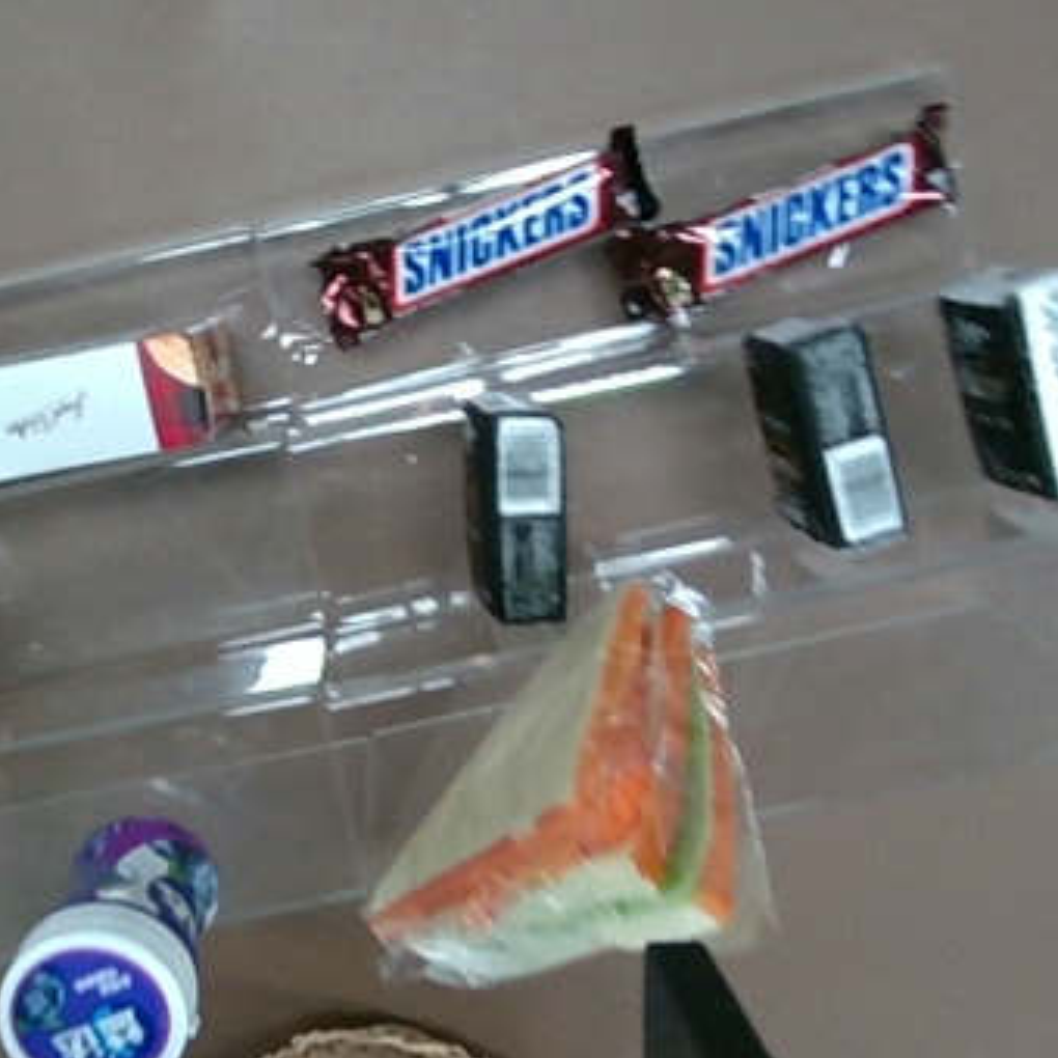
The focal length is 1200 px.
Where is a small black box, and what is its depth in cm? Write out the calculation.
Pixel: (807, 368)
Endpoints: (768, 444), (883, 419)
Size in pixels = sqrt((883 - 768)^2 + (444 - 419)^2) = 118 px
Actual size ≈ 4.0 cm
Depth = focal length * actual size / size in pixels = 1200 * 4.0 / 118 = 40.7 cm
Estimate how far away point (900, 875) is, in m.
0.575
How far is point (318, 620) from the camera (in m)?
0.542
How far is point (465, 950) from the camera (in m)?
0.382
